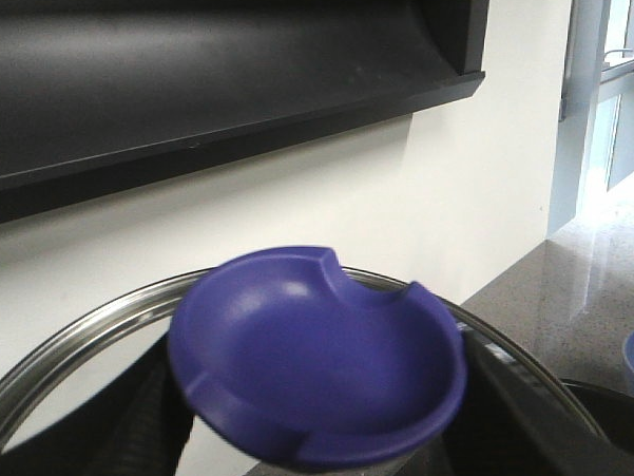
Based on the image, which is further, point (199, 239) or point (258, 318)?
point (199, 239)

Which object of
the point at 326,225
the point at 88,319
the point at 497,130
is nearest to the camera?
the point at 88,319

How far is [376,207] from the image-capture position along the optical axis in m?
0.528

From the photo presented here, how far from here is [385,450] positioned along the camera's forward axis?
0.089 meters

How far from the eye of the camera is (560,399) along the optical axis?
0.087 metres

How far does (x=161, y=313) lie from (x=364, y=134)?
1.140 ft

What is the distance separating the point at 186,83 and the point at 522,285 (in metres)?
0.605

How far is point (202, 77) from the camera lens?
12.01 inches

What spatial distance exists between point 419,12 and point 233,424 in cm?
44.5

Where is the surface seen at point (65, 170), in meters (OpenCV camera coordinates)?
(-0.114, -0.031, 0.239)

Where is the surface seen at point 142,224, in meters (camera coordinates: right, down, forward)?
(-0.115, -0.009, 0.347)

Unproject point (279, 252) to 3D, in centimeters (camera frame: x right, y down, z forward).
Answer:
(-1.0, 0.4, 13.2)

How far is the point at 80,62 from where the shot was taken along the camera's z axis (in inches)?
10.33

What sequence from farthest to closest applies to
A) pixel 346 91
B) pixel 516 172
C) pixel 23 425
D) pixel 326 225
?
pixel 516 172 → pixel 326 225 → pixel 346 91 → pixel 23 425

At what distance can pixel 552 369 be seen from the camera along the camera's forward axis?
58.2cm

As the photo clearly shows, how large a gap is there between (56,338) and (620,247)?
34.85 inches

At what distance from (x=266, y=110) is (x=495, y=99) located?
420 mm

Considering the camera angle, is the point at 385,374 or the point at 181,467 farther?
the point at 181,467

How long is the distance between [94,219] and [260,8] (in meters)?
0.175

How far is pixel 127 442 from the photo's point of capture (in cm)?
9.1

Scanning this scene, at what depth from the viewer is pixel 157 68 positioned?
0.289m

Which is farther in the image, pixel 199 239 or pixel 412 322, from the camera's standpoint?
pixel 199 239

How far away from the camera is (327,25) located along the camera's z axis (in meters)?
0.387
